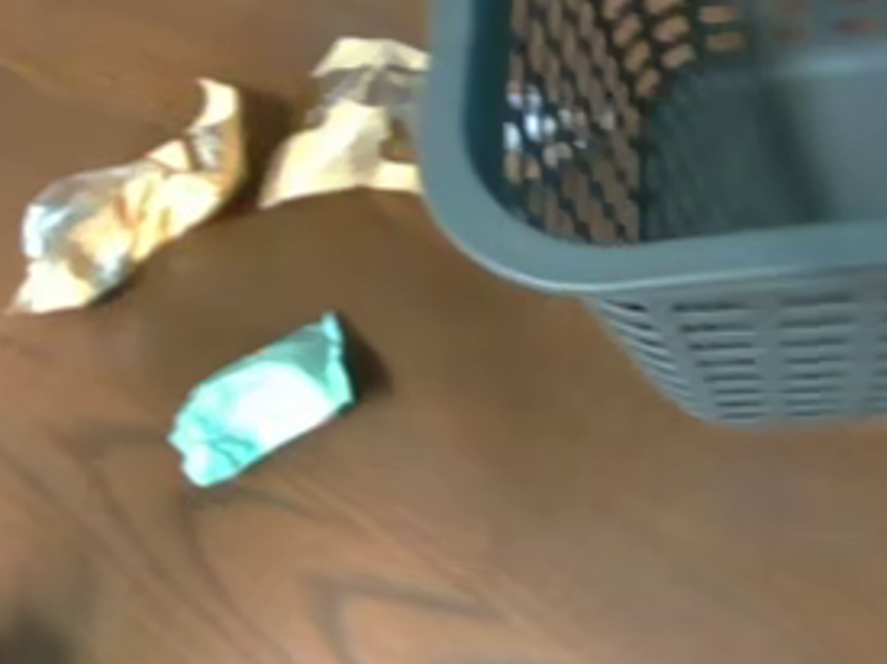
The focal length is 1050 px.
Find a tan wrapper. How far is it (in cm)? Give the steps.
Position in the image: (111, 214)
Edge pixels: (26, 275), (244, 126)
Size in pixels = sqrt((244 - 26)**2 + (275 - 126)**2) = 264 px
Actual size ~ 17.1 cm
Distance from the camera = focal length * actual size / size in pixels = 1050 * 17.1 / 264 = 68.0 cm
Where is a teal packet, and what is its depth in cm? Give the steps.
Position in the image: (275, 394)
Edge pixels: (183, 451), (343, 353)
Size in pixels = sqrt((343 - 183)**2 + (451 - 353)**2) = 188 px
Actual size ~ 10.9 cm
Distance from the camera = focal length * actual size / size in pixels = 1050 * 10.9 / 188 = 60.9 cm
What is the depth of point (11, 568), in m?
0.65
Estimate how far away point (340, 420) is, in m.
0.63
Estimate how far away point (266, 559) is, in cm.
60.9
